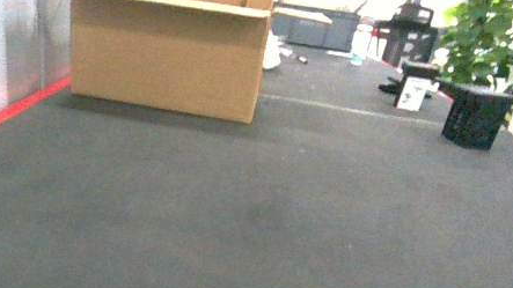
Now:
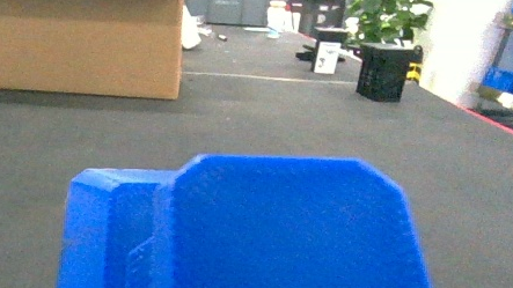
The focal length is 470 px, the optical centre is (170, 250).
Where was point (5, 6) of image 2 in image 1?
[93, 17]
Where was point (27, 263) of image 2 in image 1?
[83, 284]
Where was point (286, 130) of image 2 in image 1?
[362, 169]
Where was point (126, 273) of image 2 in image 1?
moved
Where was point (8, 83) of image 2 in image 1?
[87, 90]
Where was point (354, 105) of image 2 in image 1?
[439, 150]
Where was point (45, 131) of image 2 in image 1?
[116, 143]
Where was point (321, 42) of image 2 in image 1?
[409, 77]
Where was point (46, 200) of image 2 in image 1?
[109, 218]
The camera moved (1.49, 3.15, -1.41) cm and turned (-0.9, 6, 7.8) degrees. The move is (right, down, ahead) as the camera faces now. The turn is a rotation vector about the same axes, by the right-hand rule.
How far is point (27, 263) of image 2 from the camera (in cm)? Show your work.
Same point in image 1: (83, 284)
Lens distortion: small
With the camera's turn undone = (83, 284) rotated by (0.9, -6, -7.8) degrees = (36, 293)
Parallax in y = 293 - 263 = 30 px
Pixels from centre = 293 - 250 = 43 px
Depth = (focal length * move down - pixels from centre * move ahead) / parallax = (470 * 3.15 - 43 * (-1.41)) / 30 = (1480.5 - (-60.63)) / 30 = 1541.13 / 30 = 51.4 cm
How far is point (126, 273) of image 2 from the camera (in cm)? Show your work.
Same point in image 1: it moved, so can't triangulate
Depth by eye ~ 7.0 cm
